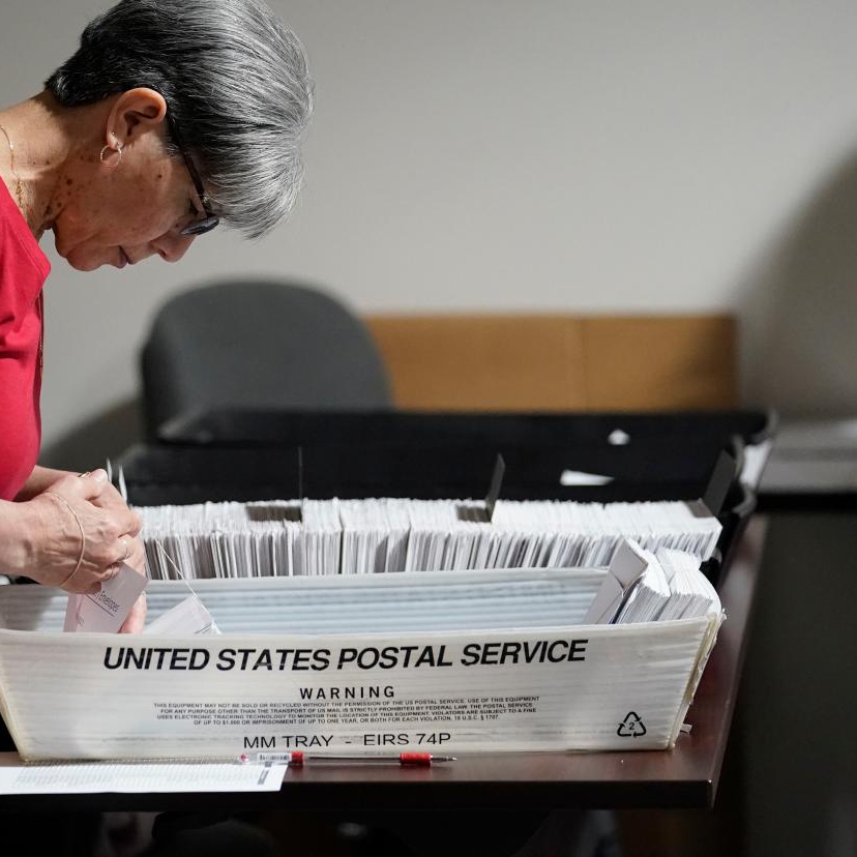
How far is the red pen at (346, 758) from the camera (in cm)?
272.7
